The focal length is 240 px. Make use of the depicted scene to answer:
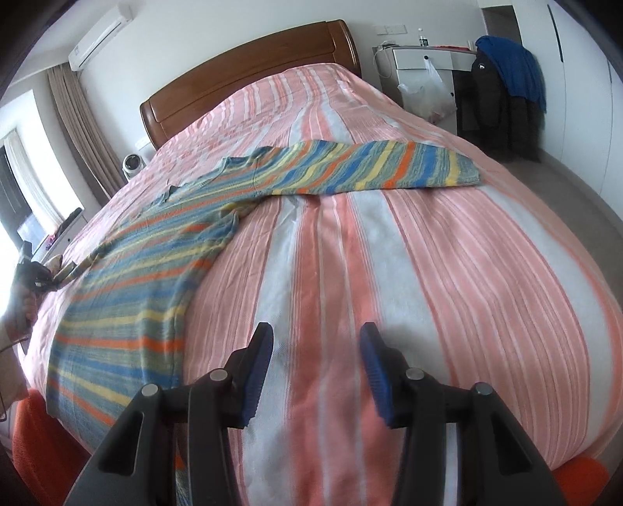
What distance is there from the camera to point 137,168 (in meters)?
1.69

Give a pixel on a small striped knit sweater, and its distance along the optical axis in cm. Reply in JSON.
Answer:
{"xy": [155, 265], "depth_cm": 22.6}

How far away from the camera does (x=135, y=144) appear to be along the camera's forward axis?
1654 mm

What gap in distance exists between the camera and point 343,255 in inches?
6.35

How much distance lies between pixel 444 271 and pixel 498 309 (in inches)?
1.61

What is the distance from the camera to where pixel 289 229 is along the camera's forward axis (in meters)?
0.20

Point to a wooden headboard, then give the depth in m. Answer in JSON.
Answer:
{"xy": [249, 74], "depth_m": 1.251}

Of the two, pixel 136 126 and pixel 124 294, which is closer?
pixel 124 294

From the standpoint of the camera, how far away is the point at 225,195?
30.8 centimetres

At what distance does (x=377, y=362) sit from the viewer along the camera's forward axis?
83mm

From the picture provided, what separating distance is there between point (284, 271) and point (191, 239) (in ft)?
0.47

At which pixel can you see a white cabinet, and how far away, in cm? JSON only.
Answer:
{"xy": [424, 74], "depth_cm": 96.0}

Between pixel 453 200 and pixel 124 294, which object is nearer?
pixel 453 200

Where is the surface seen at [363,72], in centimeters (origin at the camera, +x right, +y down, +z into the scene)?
(35.8, -141.1, 130.5)

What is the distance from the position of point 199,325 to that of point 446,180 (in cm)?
23.2

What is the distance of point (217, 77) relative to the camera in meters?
1.25

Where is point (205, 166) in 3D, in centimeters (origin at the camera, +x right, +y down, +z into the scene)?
(-26.4, -23.9, 50.4)

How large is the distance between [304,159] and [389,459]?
0.32m

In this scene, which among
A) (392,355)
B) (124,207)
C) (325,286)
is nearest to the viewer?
(392,355)

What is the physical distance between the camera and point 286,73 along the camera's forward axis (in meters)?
1.14
